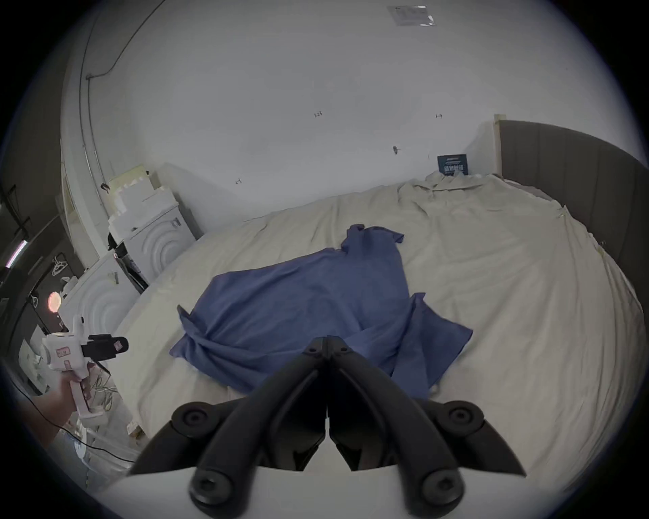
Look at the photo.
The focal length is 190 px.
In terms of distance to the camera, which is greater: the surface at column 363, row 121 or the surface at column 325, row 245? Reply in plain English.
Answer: The surface at column 363, row 121 is deeper.
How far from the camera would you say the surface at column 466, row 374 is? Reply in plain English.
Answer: About 0.18 m.
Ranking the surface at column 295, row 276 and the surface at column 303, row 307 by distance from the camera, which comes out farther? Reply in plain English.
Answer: The surface at column 295, row 276 is farther.
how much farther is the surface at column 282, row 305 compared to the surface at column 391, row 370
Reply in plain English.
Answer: It's 0.18 m farther away.
